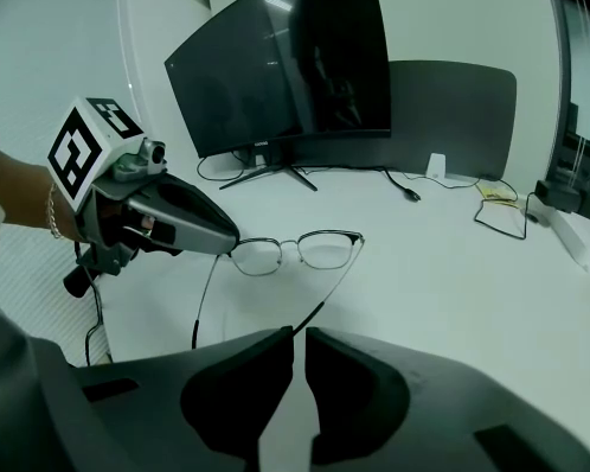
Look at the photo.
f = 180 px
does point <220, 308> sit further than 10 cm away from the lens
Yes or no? Yes.
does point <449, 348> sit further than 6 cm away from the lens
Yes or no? Yes.
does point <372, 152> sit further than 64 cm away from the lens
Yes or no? No.
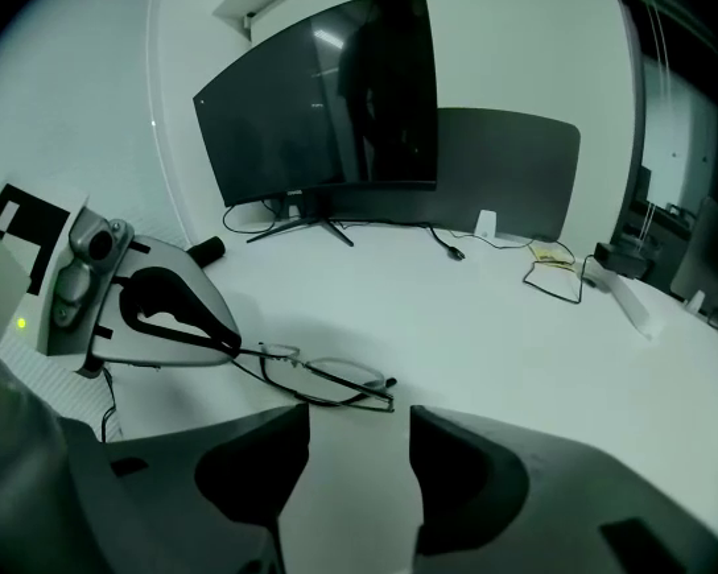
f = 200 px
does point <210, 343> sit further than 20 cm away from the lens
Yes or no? No.
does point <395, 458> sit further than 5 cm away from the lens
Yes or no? Yes.
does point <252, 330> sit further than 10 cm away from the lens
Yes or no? Yes.
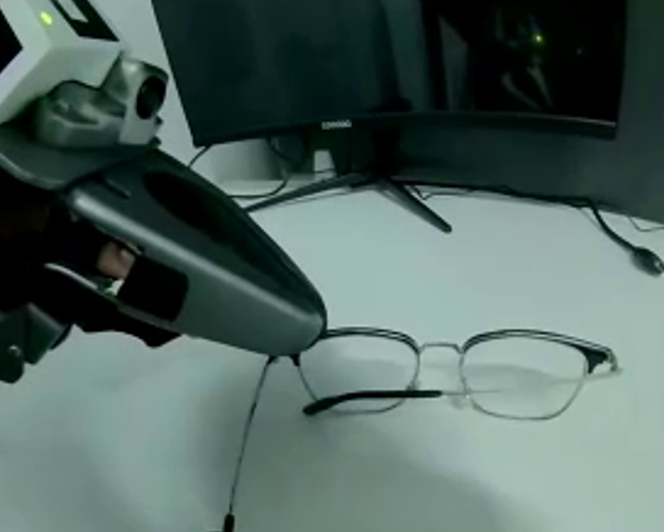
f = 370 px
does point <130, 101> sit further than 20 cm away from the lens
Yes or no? No.
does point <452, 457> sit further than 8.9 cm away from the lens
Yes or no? Yes.
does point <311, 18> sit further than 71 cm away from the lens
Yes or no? No.
